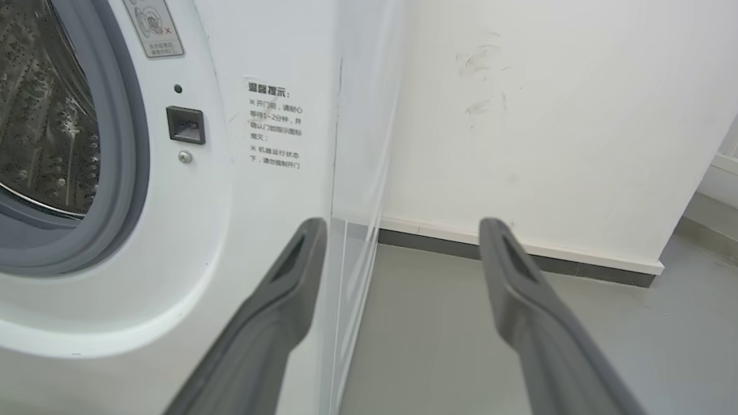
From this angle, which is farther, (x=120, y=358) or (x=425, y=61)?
(x=425, y=61)

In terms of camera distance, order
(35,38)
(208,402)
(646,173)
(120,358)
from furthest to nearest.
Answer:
(646,173), (35,38), (120,358), (208,402)

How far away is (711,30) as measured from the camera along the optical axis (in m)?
0.65

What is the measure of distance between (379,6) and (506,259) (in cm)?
26.3

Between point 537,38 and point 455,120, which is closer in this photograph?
point 537,38

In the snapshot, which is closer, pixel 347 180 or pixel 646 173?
pixel 347 180

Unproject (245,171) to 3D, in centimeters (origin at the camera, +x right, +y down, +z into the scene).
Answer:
(-7.4, -2.2, 24.3)

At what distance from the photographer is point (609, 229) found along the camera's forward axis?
2.835 feet

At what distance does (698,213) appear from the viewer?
3.861 ft

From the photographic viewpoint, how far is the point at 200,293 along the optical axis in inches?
11.97

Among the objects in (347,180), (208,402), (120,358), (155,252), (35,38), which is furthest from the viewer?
(35,38)

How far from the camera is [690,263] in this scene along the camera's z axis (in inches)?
40.37

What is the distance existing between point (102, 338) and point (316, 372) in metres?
0.21

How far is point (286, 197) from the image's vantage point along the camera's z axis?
0.812ft

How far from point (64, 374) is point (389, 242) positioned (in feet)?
2.29

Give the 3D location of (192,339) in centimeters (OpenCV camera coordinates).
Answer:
(-14.6, 11.0, 33.3)

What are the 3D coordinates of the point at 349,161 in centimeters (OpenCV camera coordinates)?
(-1.4, -3.3, 27.9)

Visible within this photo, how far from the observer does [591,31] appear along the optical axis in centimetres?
69.5

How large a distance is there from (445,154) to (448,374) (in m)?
0.46

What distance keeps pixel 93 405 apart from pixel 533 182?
832 millimetres

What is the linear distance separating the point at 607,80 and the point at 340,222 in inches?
27.76

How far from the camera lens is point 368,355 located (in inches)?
27.63

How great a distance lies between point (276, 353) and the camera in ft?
0.26
